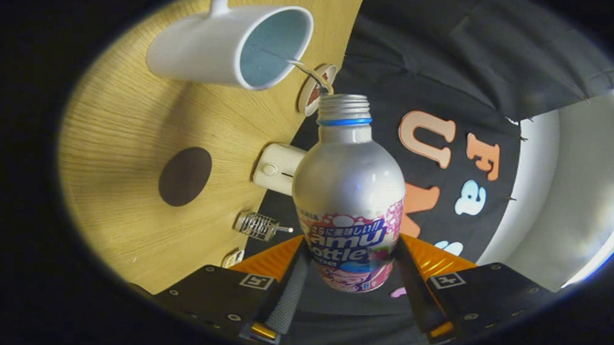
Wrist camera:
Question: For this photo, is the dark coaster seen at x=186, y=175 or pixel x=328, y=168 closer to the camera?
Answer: pixel x=328, y=168

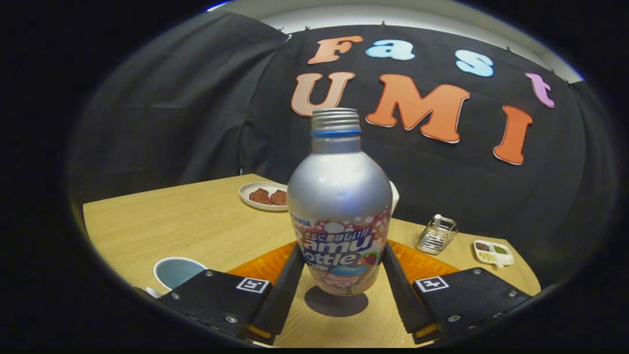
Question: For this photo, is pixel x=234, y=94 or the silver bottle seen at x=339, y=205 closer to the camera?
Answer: the silver bottle seen at x=339, y=205

